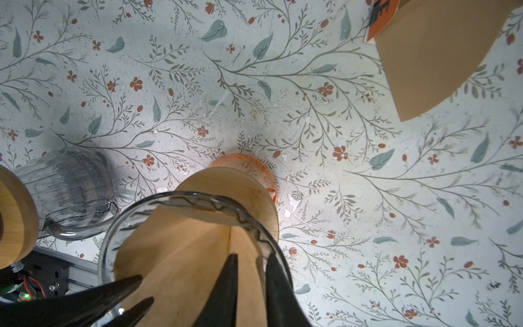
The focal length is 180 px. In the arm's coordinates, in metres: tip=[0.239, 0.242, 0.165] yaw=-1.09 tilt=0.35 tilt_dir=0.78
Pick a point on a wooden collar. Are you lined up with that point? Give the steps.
Wooden collar: pixel (235, 195)
Where the gripper would land: (257, 216)
Gap right in the image ~ -0.019 m
Gap up in the image ~ 0.016 m
Image right, in the arm's axes = (cos(yaw), sin(yaw)) = (cos(-1.09), sin(-1.09)) = (0.462, -0.887)
Image up, in the arm's axes = (-sin(yaw), cos(yaw)) = (0.887, 0.462)
Move = gap right * image right + gap up * image up = -0.019 * (0.462, -0.887) + 0.016 * (0.887, 0.462) = (0.005, 0.024) m
New position = tip + move = (0.239, 0.242) + (0.005, 0.024) = (0.244, 0.266) m
Length of the move = sqrt(0.005**2 + 0.024**2) = 0.025 m
Lined up (within 0.02 m)? 0.025 >= 0.02, so no
